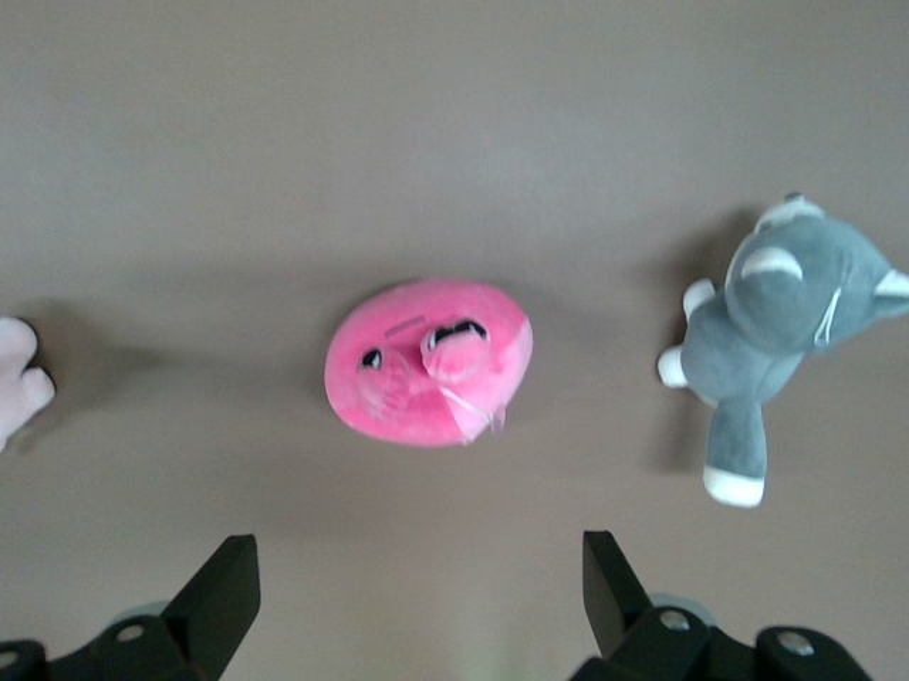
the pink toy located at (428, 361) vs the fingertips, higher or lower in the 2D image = higher
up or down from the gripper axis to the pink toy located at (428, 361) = up
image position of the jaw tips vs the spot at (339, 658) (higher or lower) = higher
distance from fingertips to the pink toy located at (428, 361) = 23 centimeters
